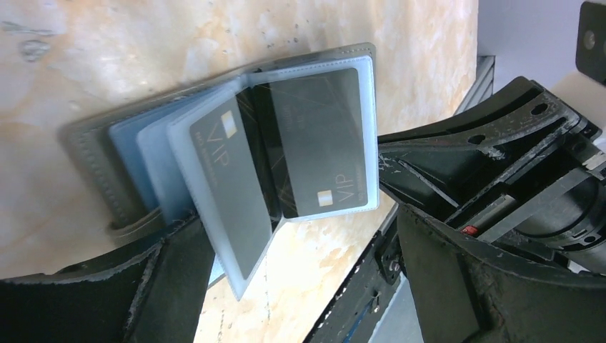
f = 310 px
which one closer to camera, the spot at (491, 256) or the spot at (174, 124)? Looking at the spot at (491, 256) and the spot at (174, 124), what sits nearer the lens is the spot at (491, 256).
Is the spot at (386, 267) more remote from the camera than the spot at (83, 217)? (yes/no) Yes.
From the camera's point of view, which is nearer: the spot at (107, 163) or the spot at (406, 76)? The nearer to the camera, of the spot at (107, 163) and the spot at (406, 76), is the spot at (107, 163).
Find the distance between the spot at (174, 124) and the spot at (107, 163). Answer in m. From the spot at (174, 124) to the spot at (107, 163) it is 0.039 m.
Camera-to-spot at (111, 204) range? Answer in m. The camera sees the spot at (111, 204) at a depth of 0.126 m.
How far do you reckon the spot at (491, 256) is from the spot at (111, 204)? Answer in m. The straight-line distance between the spot at (491, 256) and the spot at (111, 204) is 0.138 m.
